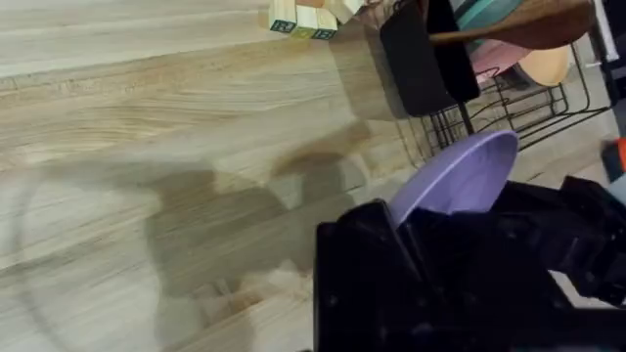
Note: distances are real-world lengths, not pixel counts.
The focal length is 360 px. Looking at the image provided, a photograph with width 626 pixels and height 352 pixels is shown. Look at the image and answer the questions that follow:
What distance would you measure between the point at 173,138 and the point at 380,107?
30.6 centimetres

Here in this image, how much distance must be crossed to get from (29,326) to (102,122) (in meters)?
0.214

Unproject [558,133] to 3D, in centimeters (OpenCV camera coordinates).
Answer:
(51.0, -9.5, 73.2)

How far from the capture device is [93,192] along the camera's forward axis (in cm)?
38.0

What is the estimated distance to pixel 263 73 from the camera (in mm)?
477

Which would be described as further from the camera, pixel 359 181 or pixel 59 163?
pixel 359 181

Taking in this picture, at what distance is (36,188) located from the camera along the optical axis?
0.360 metres

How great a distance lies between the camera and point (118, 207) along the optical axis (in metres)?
0.388

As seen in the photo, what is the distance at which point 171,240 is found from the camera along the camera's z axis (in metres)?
0.407

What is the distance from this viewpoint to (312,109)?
501 mm

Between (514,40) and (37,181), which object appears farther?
(514,40)

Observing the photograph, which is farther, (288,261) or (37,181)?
(288,261)

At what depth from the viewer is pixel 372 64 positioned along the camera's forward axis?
1.819ft

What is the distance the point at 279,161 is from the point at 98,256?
9.10 inches

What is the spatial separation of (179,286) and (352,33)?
16.92 inches

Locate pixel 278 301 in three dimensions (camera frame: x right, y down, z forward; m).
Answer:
(-0.040, 0.154, 0.449)

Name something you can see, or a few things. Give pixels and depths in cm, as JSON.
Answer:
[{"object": "orange plate", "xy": [548, 66], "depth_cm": 69.2}, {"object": "rack", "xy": [548, 108], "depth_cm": 72.6}, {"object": "pink plate", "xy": [495, 59], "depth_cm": 60.4}]

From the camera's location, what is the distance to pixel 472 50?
513 mm
